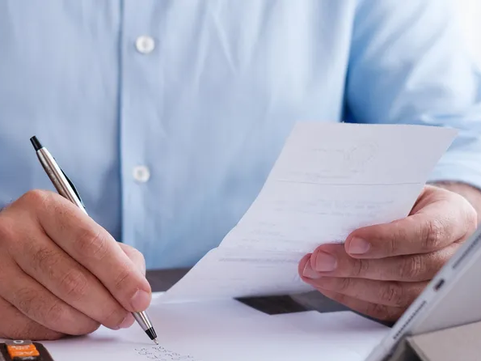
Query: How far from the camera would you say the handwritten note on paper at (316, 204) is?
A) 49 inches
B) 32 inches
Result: B
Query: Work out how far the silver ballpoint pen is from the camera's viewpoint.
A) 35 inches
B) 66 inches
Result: A
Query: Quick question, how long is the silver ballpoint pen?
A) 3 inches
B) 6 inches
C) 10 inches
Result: B
